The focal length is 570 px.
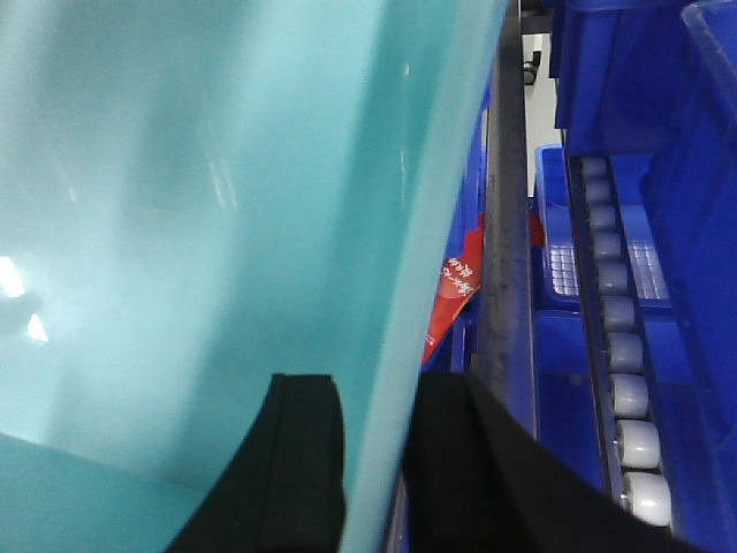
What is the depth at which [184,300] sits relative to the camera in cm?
22.5

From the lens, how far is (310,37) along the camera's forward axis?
25.3 cm

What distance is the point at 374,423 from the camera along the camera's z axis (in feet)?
0.341

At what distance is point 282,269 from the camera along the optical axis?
221 millimetres

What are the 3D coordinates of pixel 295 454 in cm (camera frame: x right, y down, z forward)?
(-1.1, 3.0, 8.6)

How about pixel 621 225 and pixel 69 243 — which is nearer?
pixel 69 243

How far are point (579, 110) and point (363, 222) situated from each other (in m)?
0.406

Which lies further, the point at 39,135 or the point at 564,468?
the point at 39,135

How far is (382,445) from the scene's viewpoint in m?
0.102

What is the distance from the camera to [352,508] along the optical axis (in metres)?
0.108

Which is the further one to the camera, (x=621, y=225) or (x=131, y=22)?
(x=621, y=225)

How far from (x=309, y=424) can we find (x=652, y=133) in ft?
1.818

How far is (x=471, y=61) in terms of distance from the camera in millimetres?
156

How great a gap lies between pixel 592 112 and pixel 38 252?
49.9 cm

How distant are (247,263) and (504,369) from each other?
8.32 inches

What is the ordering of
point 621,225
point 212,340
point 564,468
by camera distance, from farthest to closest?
point 621,225 → point 212,340 → point 564,468

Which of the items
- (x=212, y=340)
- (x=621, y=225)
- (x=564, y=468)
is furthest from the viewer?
(x=621, y=225)

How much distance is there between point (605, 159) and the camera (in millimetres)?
599

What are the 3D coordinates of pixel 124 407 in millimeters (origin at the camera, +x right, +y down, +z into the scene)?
(-95, 59, 225)

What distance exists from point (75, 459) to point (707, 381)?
0.355m

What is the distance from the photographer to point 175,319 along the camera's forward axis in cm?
22.5

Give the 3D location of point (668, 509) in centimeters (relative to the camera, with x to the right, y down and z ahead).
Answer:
(19.3, 16.3, 37.0)

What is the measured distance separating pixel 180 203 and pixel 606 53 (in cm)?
42.7
